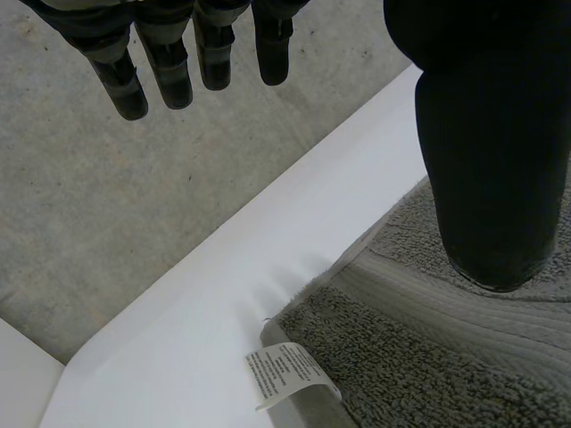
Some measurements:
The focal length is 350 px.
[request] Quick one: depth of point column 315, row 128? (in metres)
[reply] 0.674 m
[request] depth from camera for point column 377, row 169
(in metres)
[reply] 0.389 m
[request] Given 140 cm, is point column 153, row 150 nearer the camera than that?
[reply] yes
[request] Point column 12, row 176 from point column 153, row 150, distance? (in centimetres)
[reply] 20.2 cm
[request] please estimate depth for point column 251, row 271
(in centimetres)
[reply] 38.8 cm
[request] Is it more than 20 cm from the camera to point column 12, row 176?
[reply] yes
